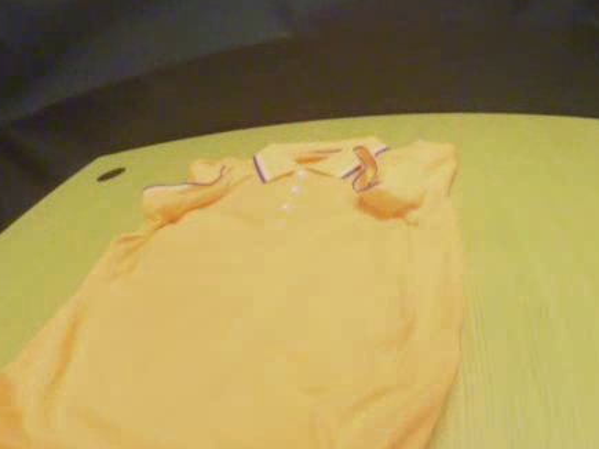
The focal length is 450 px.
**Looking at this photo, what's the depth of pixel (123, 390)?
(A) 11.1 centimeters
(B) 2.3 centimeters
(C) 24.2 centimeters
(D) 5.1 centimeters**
(C)

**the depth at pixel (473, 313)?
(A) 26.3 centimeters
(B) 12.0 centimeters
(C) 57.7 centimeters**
(A)

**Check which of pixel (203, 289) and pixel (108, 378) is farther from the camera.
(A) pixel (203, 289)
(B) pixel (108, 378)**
(A)

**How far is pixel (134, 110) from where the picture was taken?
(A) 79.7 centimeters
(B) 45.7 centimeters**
(A)

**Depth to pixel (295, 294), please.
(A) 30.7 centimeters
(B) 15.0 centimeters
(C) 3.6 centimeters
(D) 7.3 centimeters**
(A)

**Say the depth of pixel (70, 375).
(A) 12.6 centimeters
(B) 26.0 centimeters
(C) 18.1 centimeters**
(B)

